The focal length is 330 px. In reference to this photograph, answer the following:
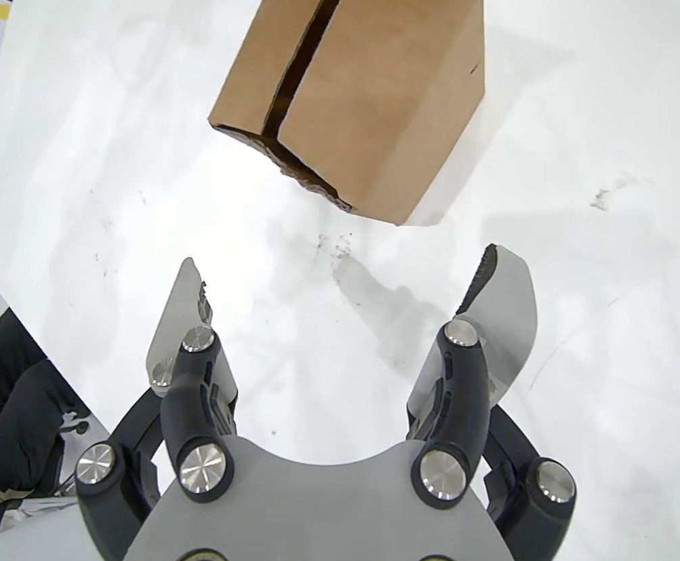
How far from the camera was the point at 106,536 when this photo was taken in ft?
0.20

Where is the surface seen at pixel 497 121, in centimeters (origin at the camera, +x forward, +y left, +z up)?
(15.8, -7.9, 8.0)

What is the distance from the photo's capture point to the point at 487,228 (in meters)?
0.17

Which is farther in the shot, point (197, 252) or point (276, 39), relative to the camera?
point (197, 252)

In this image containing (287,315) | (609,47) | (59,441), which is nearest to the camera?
(609,47)

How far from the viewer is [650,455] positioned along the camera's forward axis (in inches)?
5.78

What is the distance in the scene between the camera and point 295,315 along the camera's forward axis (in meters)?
0.22

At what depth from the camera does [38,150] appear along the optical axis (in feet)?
1.12

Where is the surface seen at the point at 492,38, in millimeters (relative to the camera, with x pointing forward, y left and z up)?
(153, -78, 123)

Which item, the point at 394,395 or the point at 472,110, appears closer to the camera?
the point at 472,110

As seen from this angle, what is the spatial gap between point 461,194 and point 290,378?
16.0 cm

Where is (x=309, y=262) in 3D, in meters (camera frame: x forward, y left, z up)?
(0.211, 0.024, 0.010)

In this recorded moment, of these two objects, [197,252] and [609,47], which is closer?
[609,47]

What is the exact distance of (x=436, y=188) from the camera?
0.571 ft

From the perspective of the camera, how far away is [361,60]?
9.8cm

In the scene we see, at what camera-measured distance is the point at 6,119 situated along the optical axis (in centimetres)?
37.3

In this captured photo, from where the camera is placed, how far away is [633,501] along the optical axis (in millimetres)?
151

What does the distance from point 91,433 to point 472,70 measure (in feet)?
5.85

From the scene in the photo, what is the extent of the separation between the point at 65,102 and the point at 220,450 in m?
0.43

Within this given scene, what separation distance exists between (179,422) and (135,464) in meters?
0.02

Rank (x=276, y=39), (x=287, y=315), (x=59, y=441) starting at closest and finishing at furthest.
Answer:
(x=276, y=39) < (x=287, y=315) < (x=59, y=441)

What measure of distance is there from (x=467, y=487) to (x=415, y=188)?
12.4cm

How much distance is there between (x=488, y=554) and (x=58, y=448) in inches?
49.03
